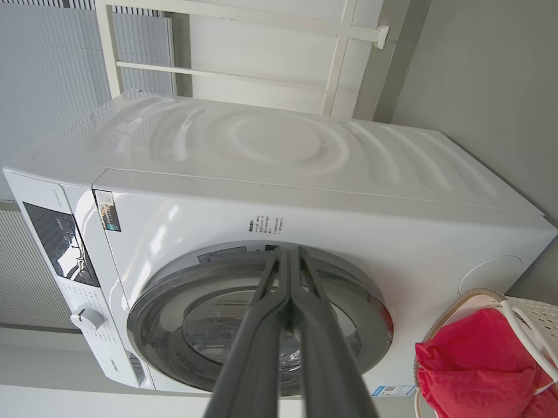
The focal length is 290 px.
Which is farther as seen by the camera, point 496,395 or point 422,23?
point 422,23

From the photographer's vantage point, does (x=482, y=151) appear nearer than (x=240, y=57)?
Yes

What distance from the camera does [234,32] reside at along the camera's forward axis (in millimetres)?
1249

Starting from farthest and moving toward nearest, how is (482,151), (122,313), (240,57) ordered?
1. (240,57)
2. (482,151)
3. (122,313)

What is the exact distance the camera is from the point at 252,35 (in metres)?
1.261

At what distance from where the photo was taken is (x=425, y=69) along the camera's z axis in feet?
3.230

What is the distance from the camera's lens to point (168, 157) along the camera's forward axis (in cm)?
48.9

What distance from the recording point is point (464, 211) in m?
0.449

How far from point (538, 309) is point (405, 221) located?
229 mm

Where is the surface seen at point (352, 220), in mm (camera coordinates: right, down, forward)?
(108, 17, 422)

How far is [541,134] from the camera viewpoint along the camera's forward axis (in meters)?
0.530

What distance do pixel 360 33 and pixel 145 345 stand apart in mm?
1286

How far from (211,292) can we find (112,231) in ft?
0.604

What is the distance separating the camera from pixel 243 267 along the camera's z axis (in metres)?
0.411

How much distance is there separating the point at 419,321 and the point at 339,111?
3.699 feet

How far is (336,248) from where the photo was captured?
451mm

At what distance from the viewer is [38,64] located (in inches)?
50.00

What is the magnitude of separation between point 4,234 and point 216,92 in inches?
60.74

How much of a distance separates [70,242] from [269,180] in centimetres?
32.6

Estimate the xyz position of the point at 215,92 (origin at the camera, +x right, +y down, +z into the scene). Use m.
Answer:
(-0.300, -0.547, 1.383)

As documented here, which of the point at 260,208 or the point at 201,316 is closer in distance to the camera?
the point at 260,208

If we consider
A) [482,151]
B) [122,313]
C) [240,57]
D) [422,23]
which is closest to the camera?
[122,313]

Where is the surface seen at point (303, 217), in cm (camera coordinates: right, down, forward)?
(3.5, 1.2, 41.9)
